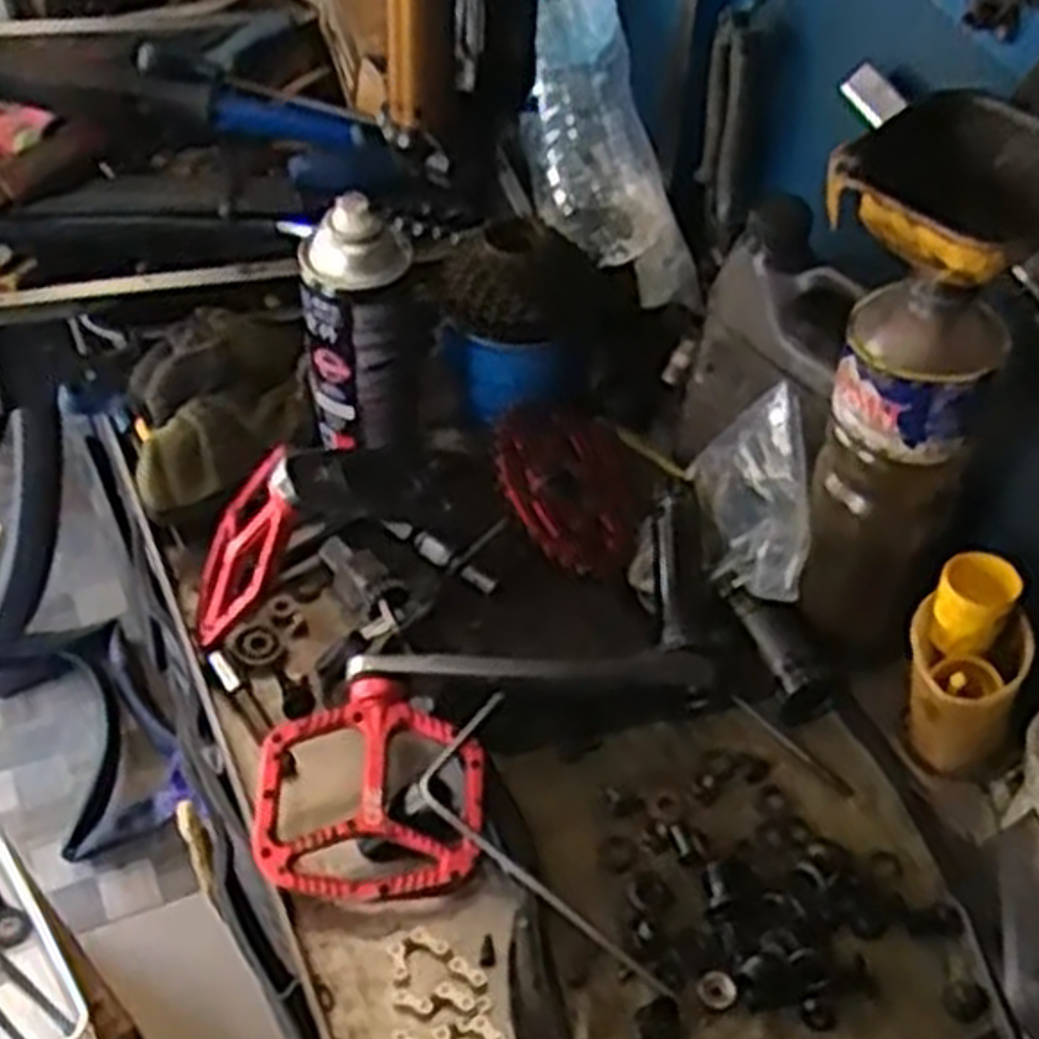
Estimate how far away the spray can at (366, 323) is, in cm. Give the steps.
Opposite edges: (352, 193), (368, 450)
Actual size ≈ 15.3 cm
Size in the image = √((368 − 352)² + (450 − 193)²) = 257 px
Focal length ≈ 1280 px
Distance = focal length × actual size ÷ size in the image = 1280 × 15.3 ÷ 257 = 76.2 cm
